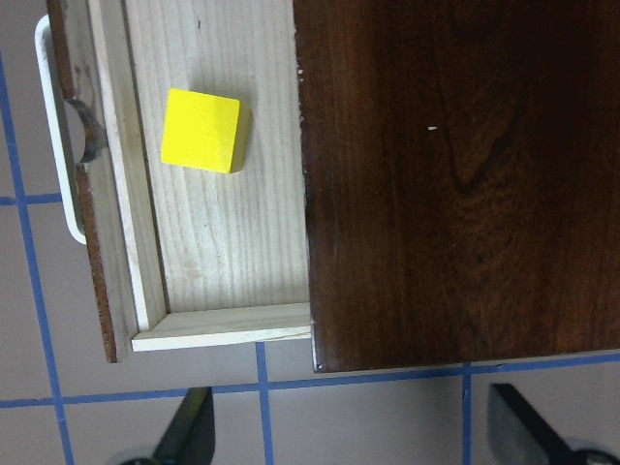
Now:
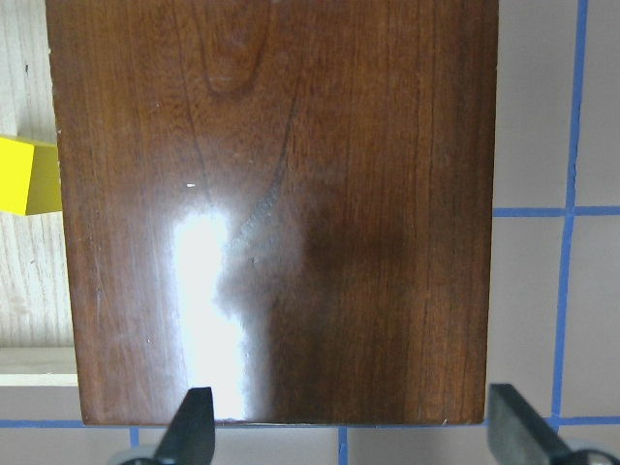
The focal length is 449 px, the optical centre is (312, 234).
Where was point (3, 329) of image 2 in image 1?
[175, 295]
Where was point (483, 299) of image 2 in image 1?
out of view
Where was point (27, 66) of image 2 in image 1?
[200, 22]
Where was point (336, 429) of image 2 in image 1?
[459, 374]
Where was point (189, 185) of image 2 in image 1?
[430, 128]
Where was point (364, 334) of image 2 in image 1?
[591, 266]
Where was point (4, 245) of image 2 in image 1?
[176, 208]
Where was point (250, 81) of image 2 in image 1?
[494, 20]
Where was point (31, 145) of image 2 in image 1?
[236, 99]
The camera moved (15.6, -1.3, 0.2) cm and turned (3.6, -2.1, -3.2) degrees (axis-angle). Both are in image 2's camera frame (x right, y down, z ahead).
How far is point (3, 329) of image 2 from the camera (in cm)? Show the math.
In image 1: (175, 295)
Lens distortion: small
Without the rotation = (175, 295) rotated by (-3.6, 2.1, 3.2) degrees = (188, 316)
Parallax in x = 188 - 3 = 185 px
Pixels from centre = 188 - 312 = -124 px
Depth = (focal length · move right - pixels from centre · move ahead) / parallax = (449 · 15.6 - (-124) · 0.2) / 185 = (7004.4 - (-24.8)) / 185 = 7029.2 / 185 = 38.0 cm
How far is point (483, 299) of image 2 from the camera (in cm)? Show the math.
In image 1: out of view, so can't triangulate
Estimated depth ≈ 27.3 cm
